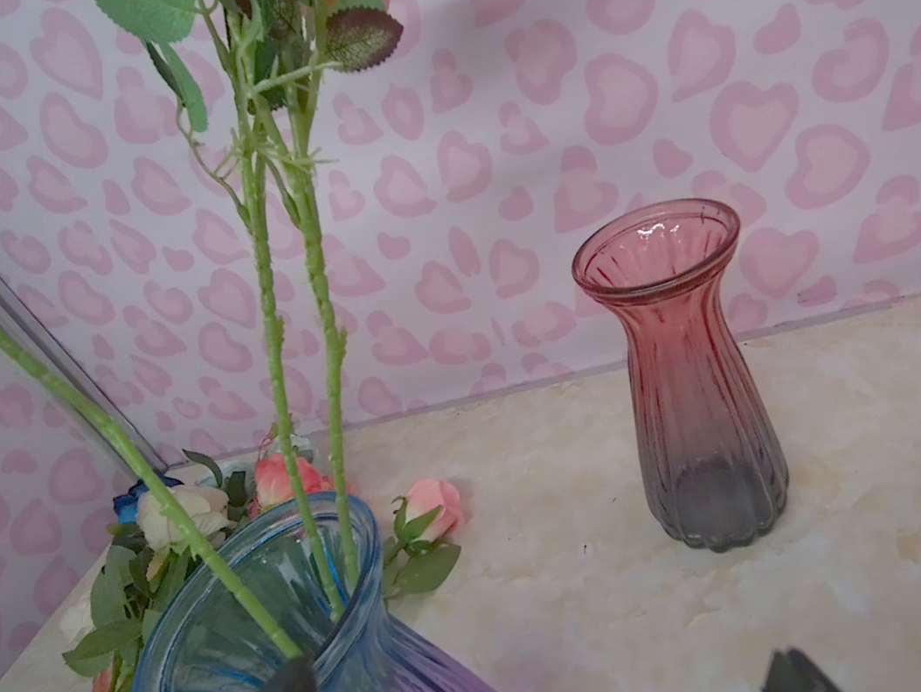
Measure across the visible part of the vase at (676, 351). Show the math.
True span ~ 22.8 cm
Opposite edges: (648, 206), (715, 550)
Span in pixels = sqrt((715 - 648)**2 + (550 - 206)**2) = 350 px
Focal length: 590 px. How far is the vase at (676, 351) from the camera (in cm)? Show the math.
Depth = focal length * true span / span in pixels = 590 * 22.8 / 350 = 38.4 cm
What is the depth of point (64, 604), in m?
0.675
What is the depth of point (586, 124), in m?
0.543
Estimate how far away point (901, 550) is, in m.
0.376
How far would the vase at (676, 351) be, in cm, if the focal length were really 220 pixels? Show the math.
Depth = focal length * true span / span in pixels = 220 * 22.8 / 350 = 14.3 cm
